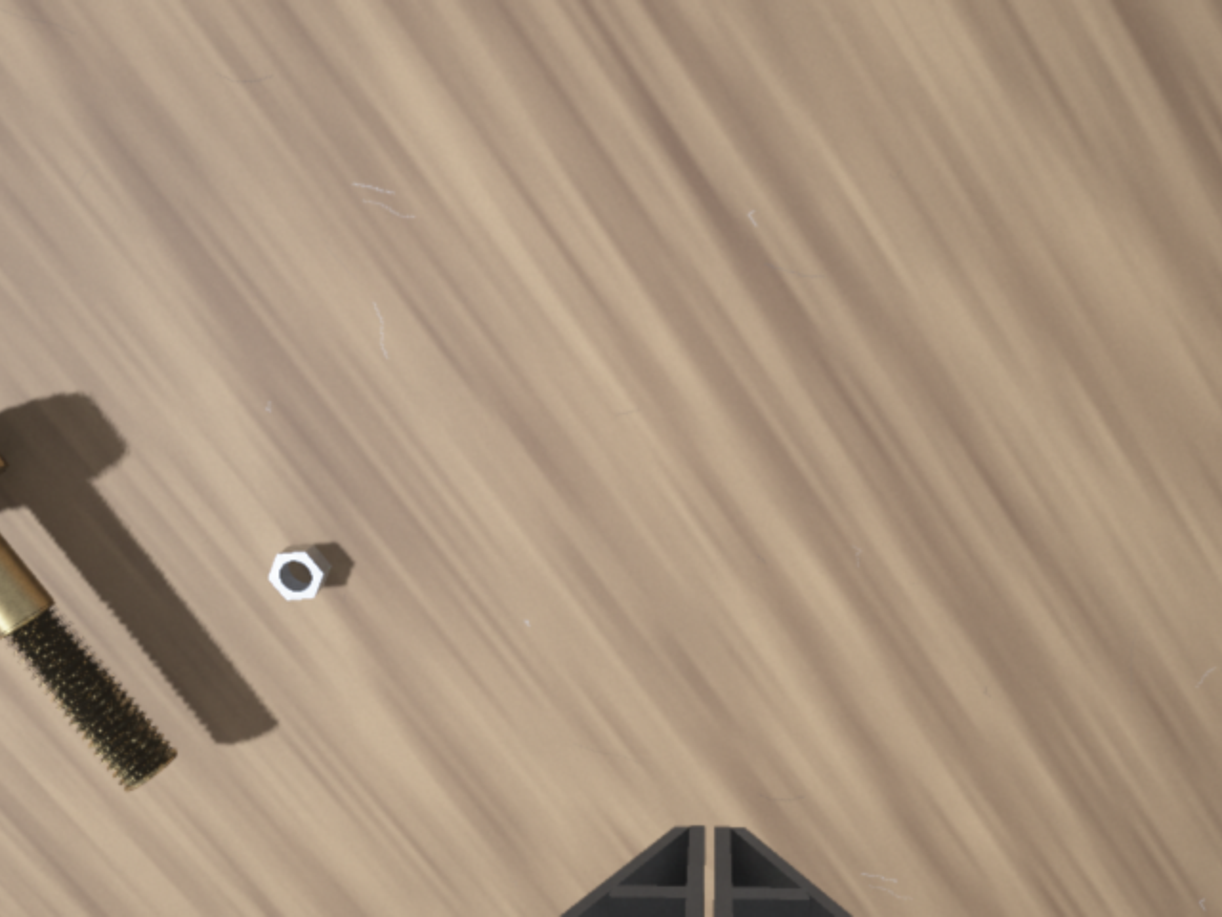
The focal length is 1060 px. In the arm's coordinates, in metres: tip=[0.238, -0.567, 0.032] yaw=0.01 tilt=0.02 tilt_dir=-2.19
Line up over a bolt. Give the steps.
Bolt: pixel (10, 591)
Where the gripper would land: (718, 535)
Gap right in the image ≈ -0.134 m
Gap up in the image ≈ -0.007 m
Image right, in the arm's axes = (cos(yaw), sin(yaw)) = (cos(0.01), sin(0.01)) = (1.000, 0.010)
Image up, in the arm's axes = (-sin(yaw), cos(yaw)) = (-0.010, 1.000)
Move = gap right × image right + gap up × image up = -0.134 × (1.000, 0.010) + (-0.007) × (-0.010, 1.000) = (-0.134, -0.008) m
Target = tip + move = (0.238, -0.567) + (-0.134, -0.008) = (0.104, -0.575) m
Length of the move = √((-0.134)² + (-0.008)²) = 0.134 m
Lined up before moving (within 0.02 m)? 0.134 ≥ 0.02, so no
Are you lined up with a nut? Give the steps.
Nut: pixel (289, 581)
Where the gripper would land: (718, 535)
Gap right in the image ≈ -0.087 m
Gap up in the image ≈ -0.010 m
Image right, in the arm's axes = (cos(yaw), sin(yaw)) = (cos(0.01), sin(0.01)) = (1.000, 0.010)
Image up, in the arm's axes = (-sin(yaw), cos(yaw)) = (-0.010, 1.000)
Move = gap right × image right + gap up × image up = -0.087 × (1.000, 0.010) + (-0.010) × (-0.010, 1.000) = (-0.087, -0.011) m
Target = tip + move = (0.238, -0.567) + (-0.087, -0.011) = (0.151, -0.578) m
Length of the move = √((-0.087)² + (-0.011)²) = 0.088 m
Lined up (within 0.02 m)? 0.088 ≥ 0.02, so no
